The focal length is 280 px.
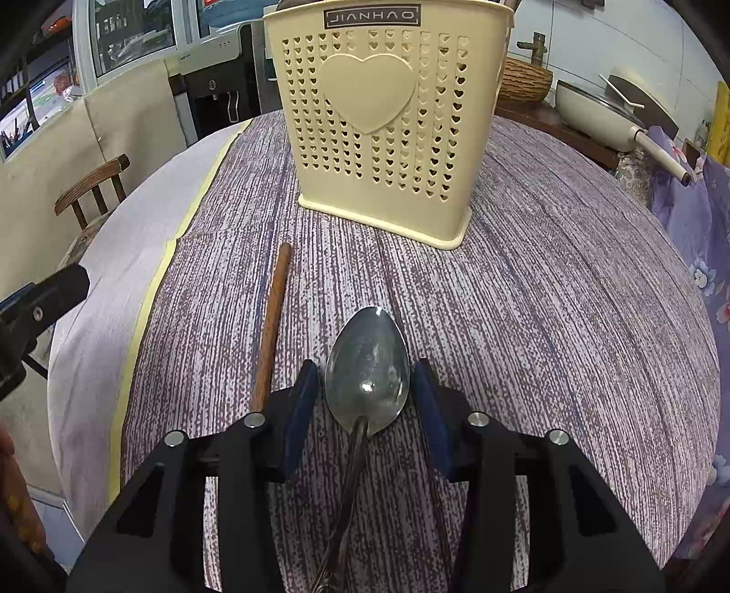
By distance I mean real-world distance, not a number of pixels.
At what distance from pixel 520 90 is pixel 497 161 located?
496mm

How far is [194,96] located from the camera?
606mm

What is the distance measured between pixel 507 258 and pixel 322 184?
0.14 meters

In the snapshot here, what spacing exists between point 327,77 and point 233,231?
0.13 m

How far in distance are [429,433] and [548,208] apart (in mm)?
242

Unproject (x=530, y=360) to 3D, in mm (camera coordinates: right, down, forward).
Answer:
(89, 35, 128)

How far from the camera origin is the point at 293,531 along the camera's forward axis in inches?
3.21

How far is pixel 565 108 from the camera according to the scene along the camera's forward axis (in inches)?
18.18

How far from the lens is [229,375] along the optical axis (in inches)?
4.98

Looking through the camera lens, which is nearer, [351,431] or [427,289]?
[351,431]

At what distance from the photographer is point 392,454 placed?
0.10 m

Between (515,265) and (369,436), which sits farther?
(515,265)

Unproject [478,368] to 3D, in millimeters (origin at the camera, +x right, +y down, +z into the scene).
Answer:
(56, 36, 128)

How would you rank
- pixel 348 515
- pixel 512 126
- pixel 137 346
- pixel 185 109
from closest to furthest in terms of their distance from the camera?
pixel 348 515 → pixel 137 346 → pixel 512 126 → pixel 185 109

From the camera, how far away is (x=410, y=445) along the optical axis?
0.349 ft

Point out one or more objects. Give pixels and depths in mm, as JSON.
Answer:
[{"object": "cream holder", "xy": [388, 114], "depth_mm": 129}, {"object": "metal spoon", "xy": [367, 370], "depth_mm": 110}]

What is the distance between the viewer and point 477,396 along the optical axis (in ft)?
0.39

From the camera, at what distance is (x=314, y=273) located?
0.17m
